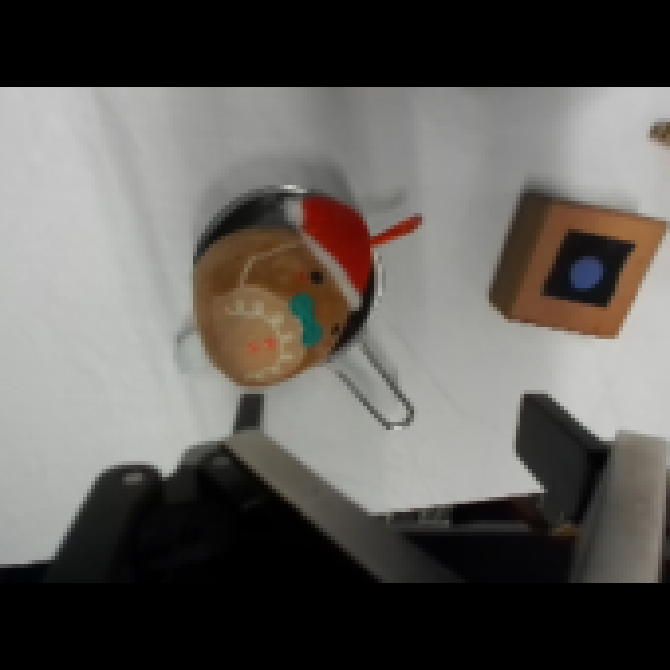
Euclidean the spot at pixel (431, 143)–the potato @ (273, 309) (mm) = 175
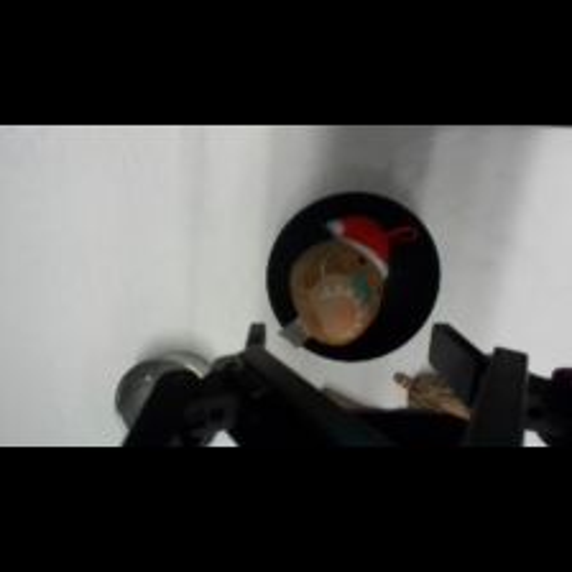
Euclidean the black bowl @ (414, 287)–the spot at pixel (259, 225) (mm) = 190
